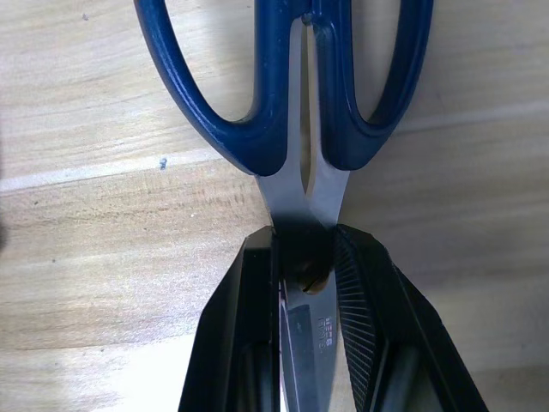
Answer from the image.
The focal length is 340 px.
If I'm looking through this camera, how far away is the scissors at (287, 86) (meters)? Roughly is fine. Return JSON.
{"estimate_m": 0.08}
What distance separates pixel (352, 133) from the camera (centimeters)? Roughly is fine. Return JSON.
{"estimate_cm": 9}
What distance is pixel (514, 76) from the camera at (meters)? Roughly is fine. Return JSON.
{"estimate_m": 0.11}
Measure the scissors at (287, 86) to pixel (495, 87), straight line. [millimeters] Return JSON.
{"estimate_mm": 73}
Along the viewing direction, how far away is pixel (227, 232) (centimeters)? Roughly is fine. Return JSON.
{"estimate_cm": 11}
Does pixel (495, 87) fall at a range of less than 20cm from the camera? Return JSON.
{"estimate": true}
